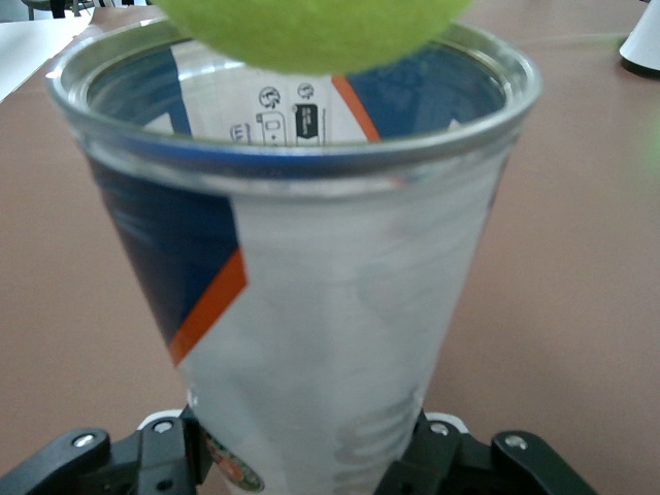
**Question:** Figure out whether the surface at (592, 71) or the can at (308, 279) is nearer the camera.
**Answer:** can at (308, 279)

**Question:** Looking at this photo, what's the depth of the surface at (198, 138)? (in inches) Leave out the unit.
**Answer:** 4.7

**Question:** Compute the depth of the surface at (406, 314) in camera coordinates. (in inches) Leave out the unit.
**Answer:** 3.2

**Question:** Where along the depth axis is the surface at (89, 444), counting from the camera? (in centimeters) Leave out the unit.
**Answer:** 10.4

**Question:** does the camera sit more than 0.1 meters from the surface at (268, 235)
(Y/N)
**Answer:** N

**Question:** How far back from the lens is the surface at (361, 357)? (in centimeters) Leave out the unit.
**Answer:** 8.3

